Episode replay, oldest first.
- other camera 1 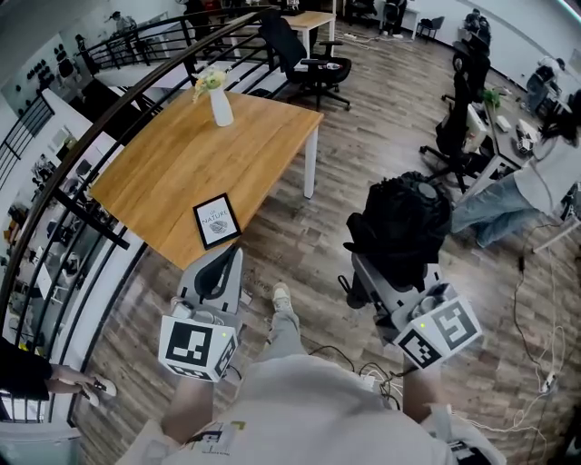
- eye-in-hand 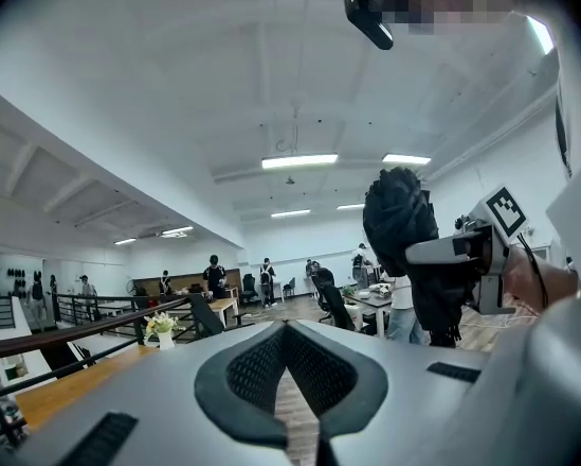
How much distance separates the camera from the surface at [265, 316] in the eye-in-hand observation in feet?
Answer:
12.7
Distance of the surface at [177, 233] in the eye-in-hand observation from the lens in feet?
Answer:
15.6
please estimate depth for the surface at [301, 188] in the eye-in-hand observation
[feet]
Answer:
15.9
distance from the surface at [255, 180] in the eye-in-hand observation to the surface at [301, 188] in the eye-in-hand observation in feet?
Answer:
5.1
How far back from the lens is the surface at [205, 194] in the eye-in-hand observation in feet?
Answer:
9.5
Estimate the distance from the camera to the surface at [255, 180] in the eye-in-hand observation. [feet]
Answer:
13.0
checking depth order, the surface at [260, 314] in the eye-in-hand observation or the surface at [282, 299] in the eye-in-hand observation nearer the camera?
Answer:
surface at [260, 314] in the eye-in-hand observation
